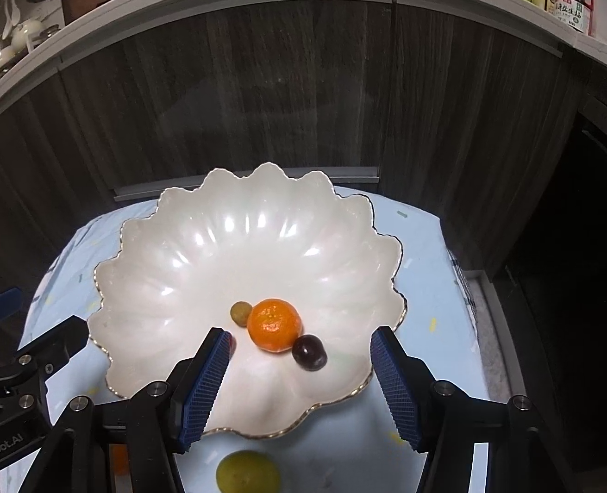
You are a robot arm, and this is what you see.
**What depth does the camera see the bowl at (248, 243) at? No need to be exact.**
0.32 m

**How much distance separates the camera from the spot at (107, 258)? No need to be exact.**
0.33 m

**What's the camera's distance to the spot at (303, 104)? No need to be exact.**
0.43 m

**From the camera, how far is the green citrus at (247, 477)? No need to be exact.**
0.14 m

